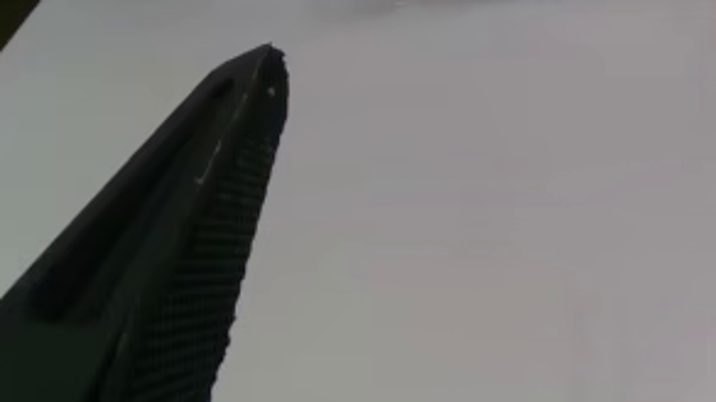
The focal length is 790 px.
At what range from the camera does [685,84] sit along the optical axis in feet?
1.068

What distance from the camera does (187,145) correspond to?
9.9cm

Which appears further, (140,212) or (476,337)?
(476,337)

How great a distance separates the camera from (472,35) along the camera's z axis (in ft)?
1.243

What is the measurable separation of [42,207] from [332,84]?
12.7 cm

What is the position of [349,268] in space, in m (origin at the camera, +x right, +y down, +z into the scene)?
(-0.002, 0.024, 0.295)

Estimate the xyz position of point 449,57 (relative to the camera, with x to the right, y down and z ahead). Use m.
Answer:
(0.043, -0.067, 0.369)

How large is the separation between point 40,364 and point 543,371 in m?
0.196

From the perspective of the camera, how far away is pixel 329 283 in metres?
0.292

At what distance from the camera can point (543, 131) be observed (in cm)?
32.3

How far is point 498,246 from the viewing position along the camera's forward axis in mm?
287

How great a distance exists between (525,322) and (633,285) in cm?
3.9

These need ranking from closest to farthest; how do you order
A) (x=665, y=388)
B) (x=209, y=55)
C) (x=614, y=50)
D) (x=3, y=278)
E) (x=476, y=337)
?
(x=665, y=388) < (x=476, y=337) < (x=3, y=278) < (x=614, y=50) < (x=209, y=55)

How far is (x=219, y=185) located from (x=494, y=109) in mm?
255

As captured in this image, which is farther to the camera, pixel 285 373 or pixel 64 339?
pixel 285 373

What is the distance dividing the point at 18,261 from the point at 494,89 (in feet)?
0.652

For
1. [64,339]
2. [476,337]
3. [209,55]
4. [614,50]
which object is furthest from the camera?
[209,55]

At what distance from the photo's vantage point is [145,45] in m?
0.421

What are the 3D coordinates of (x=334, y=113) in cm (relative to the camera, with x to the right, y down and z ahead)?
(-0.9, -3.9, 35.7)

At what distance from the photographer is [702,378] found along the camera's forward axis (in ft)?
0.770

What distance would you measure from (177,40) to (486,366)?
25.0 cm

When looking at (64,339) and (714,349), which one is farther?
(714,349)

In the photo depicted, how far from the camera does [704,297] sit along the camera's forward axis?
25.3 centimetres
